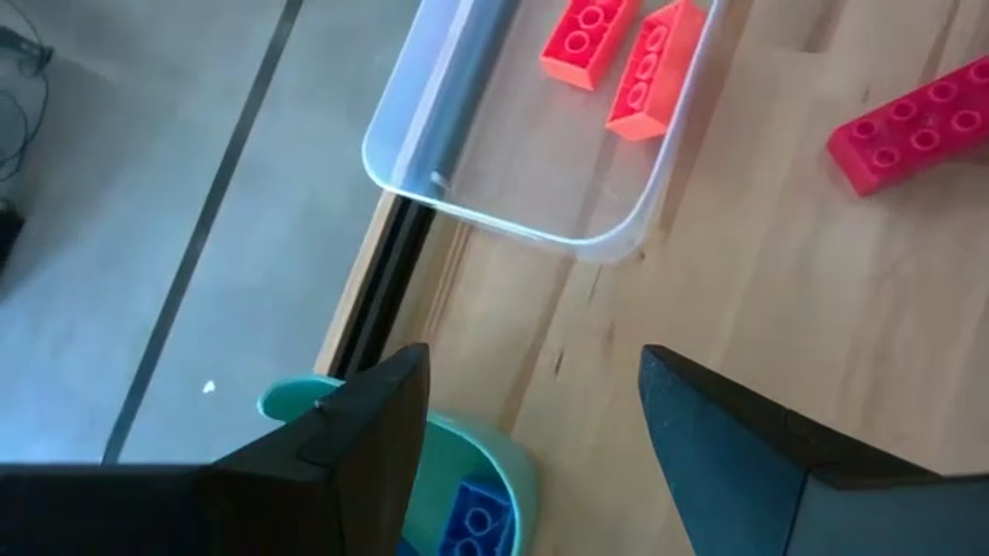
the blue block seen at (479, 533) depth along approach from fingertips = 3.8 inches
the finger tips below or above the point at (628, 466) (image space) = above
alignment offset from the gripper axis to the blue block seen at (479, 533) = 0.8 inches left, then 5.9 inches down
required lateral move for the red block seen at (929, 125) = right
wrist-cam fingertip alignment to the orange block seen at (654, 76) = 2.7 inches right, then 2.7 inches up
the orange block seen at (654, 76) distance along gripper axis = 6.9 inches
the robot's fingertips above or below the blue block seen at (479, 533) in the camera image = above
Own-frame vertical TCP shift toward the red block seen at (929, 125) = up
